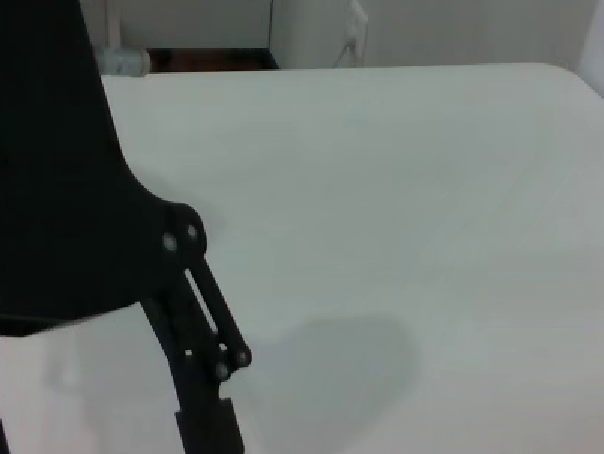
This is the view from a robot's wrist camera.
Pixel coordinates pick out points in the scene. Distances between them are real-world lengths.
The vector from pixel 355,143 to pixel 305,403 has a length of 232 mm.
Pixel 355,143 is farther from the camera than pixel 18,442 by 221 mm.
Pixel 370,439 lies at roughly 394 mm from the camera.
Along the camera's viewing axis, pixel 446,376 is 429 mm out.
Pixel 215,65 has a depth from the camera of 2175 mm.
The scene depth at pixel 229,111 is 608 mm.
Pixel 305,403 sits 406 mm from the camera.
